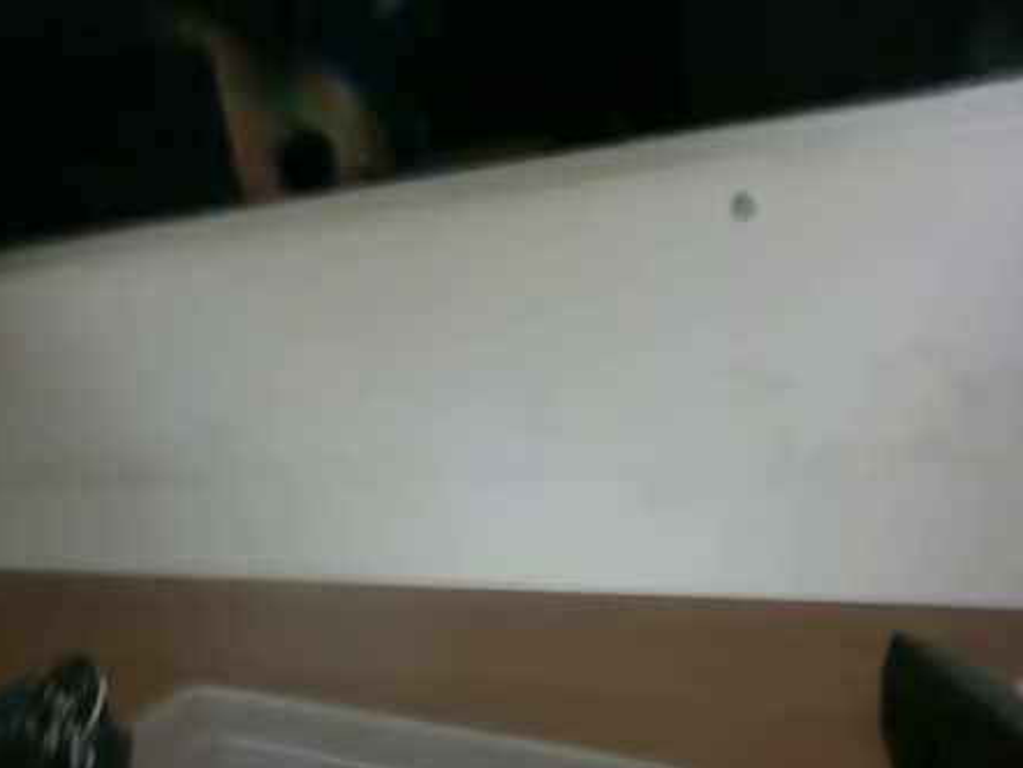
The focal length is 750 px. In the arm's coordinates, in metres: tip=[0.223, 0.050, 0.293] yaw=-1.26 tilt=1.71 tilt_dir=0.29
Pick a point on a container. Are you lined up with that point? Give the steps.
Container: at (255, 762)
Spot straight below the gripper: below the image
Error right in the image ≈ -0.159 m
Error up in the image ≈ 0.292 m
Image right, in the arm's axes = (cos(yaw), sin(yaw)) = (cos(-1.26), sin(-1.26)) = (0.306, -0.952)
Image up, in the arm's axes = (-sin(yaw), cos(yaw)) = (0.952, 0.306)
Move = error right · image right + error up · image up = -0.159 · (0.306, -0.952) + 0.292 · (0.952, 0.306) = (0.229, 0.241) m
New position = tip + move = (0.223, 0.050) + (0.229, 0.241) = (0.452, 0.291) m
Distance to move = √(0.229² + 0.241²) = 0.332 m
Lined up (within 0.02 m)? 0.332 ≥ 0.02, so no
